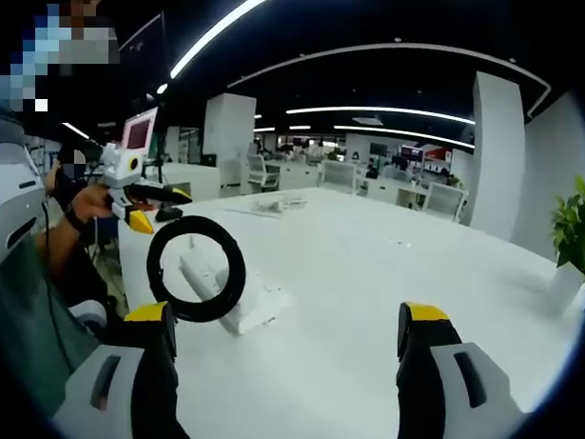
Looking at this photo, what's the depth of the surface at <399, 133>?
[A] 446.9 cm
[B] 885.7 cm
A
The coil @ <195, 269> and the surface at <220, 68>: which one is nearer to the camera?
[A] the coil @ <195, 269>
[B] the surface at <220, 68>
A
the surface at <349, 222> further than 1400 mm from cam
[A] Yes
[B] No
B
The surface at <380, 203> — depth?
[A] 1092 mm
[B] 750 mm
A
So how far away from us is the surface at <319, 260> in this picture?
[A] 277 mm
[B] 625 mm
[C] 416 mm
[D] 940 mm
C
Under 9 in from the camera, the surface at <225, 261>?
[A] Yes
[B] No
B
